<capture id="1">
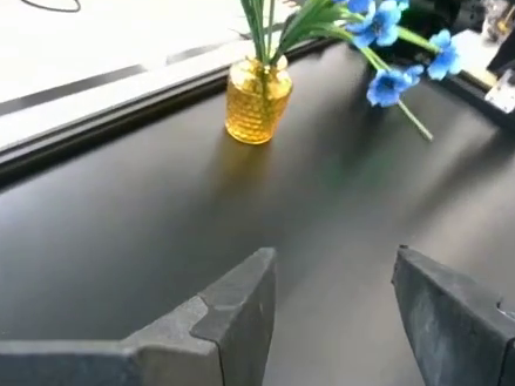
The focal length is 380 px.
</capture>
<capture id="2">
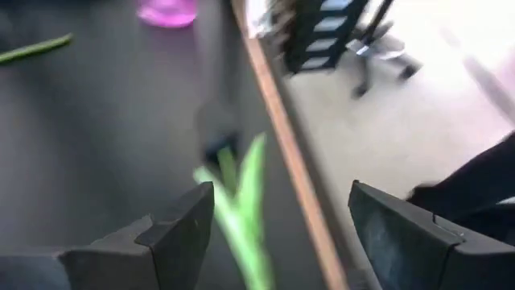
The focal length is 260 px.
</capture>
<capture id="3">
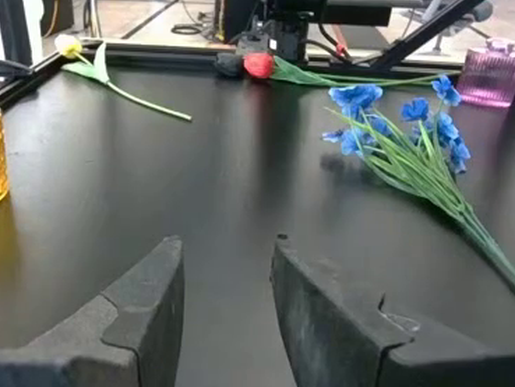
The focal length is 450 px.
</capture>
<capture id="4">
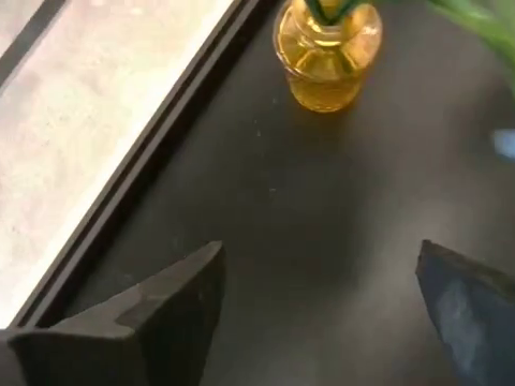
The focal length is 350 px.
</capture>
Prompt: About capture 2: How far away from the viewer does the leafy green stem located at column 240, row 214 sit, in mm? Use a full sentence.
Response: The leafy green stem located at column 240, row 214 has a depth from the camera of 207 millimetres.

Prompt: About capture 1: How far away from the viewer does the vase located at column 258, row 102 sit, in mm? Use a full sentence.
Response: From the lens, the vase located at column 258, row 102 is about 422 millimetres away.

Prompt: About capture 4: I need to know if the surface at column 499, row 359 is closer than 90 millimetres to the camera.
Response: yes

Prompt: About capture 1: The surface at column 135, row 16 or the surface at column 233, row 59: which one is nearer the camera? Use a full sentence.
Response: Between the surface at column 135, row 16 and the surface at column 233, row 59, the one that comes first in depth is the surface at column 233, row 59.

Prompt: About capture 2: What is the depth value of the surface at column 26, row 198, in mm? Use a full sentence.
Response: Looking through the camera, the surface at column 26, row 198 is about 195 millimetres away.

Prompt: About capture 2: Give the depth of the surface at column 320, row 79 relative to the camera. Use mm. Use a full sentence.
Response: Judging by eye, the surface at column 320, row 79 is 1490 millimetres from the camera.

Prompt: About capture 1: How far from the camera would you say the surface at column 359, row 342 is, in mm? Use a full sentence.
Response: The depth of the surface at column 359, row 342 is 331 millimetres.

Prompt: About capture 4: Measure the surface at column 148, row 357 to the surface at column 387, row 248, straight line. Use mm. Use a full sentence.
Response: Going straight from the surface at column 148, row 357 to the surface at column 387, row 248 covers 251 millimetres.

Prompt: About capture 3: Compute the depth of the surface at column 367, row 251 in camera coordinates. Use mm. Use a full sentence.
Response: From the lens, the surface at column 367, row 251 is about 356 millimetres away.

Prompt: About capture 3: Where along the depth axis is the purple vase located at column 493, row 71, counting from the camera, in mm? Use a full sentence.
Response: The purple vase located at column 493, row 71 sits 654 millimetres from the camera.

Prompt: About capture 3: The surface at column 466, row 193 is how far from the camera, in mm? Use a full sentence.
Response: The camera is separated from the surface at column 466, row 193 by 445 millimetres.

